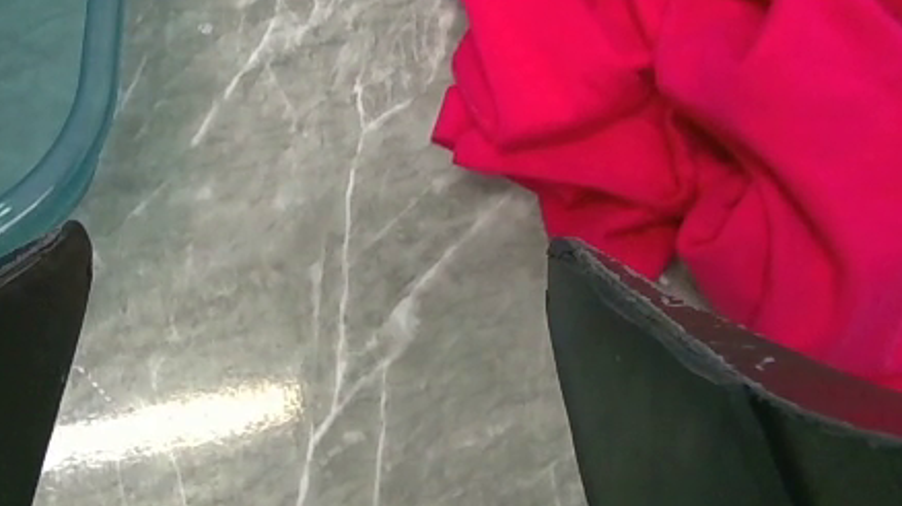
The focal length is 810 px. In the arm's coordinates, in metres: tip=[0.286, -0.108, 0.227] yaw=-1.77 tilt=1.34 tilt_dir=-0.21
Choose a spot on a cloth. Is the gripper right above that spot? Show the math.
Cloth: pixel (758, 97)
Spot straight below the gripper: (316, 421)
Offset right in the image ≈ 0.164 m
Offset up in the image ≈ 0.104 m
Image right, in the arm's axes = (cos(yaw), sin(yaw)) = (cos(-1.77), sin(-1.77)) = (-0.198, -0.980)
Image up, in the arm's axes = (-sin(yaw), cos(yaw)) = (0.980, -0.198)
Move = offset right · image right + offset up · image up = 0.164 · (-0.198, -0.980) + 0.104 · (0.980, -0.198) = (0.069, -0.181) m
New position = tip + move = (0.286, -0.108) + (0.069, -0.181) = (0.355, -0.289) m
Length of the move = √(0.069² + (-0.181)²) = 0.194 m
Lined up (within 0.02 m)? 0.194 ≥ 0.02, so no
